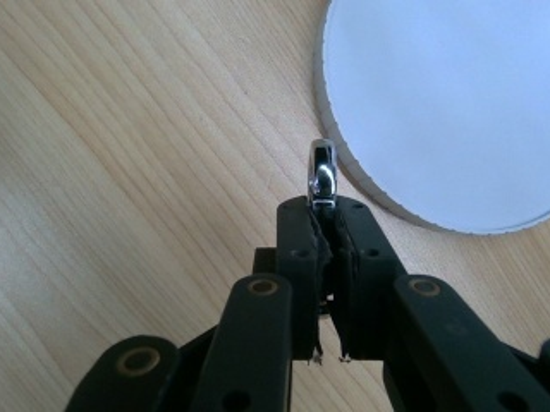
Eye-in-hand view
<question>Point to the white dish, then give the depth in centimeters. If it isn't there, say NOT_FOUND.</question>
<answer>(466,103), 18.9 cm</answer>
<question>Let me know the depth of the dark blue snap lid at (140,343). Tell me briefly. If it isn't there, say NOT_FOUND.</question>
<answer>NOT_FOUND</answer>
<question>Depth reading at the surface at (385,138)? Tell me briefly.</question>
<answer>About 18.0 cm from the camera.</answer>
